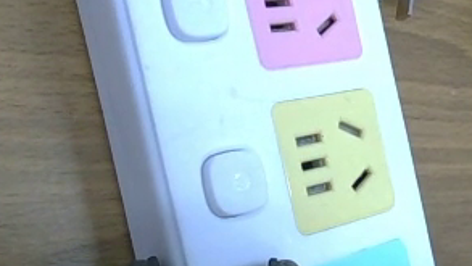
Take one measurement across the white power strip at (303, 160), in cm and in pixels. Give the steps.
Actual span ≈ 7.9 cm
Endpoints: (124, 201), (407, 138)
Span in pixels = √((407 - 124)² + (201 - 138)²) = 290 px
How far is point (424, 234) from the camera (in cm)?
17.6
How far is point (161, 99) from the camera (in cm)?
14.2
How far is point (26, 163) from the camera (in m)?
0.154
